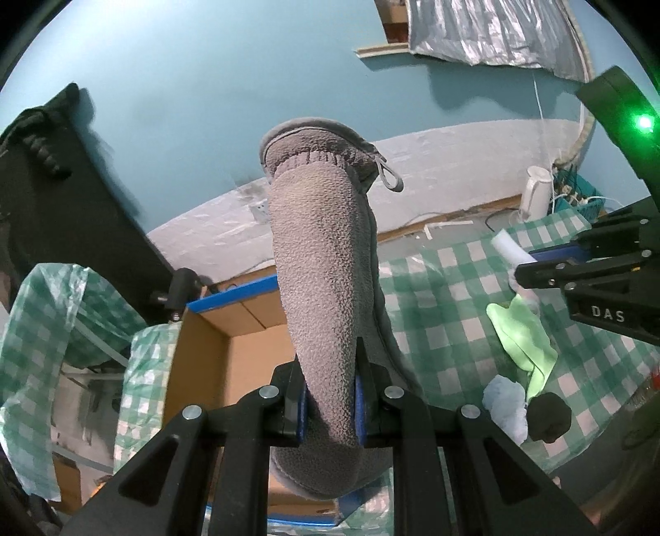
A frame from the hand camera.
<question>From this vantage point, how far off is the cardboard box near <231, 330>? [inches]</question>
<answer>16.8 inches.</answer>
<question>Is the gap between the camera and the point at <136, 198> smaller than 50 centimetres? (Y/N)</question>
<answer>N.</answer>
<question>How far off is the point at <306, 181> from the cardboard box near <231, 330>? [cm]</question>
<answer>37.8 centimetres.</answer>
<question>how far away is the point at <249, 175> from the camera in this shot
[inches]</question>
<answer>30.6 inches.</answer>
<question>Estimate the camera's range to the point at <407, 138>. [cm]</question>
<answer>72.5 centimetres.</answer>
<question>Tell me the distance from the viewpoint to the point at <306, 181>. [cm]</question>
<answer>11.8 centimetres.</answer>
